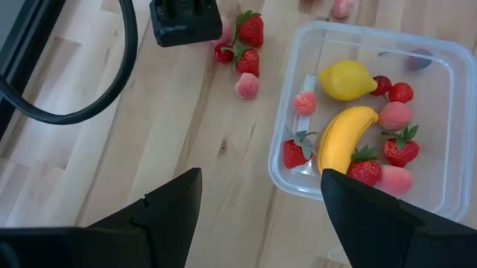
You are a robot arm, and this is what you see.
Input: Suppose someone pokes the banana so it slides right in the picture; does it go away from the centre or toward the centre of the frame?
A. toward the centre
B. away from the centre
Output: B.
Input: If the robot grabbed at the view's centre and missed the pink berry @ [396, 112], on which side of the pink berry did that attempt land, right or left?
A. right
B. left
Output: B.
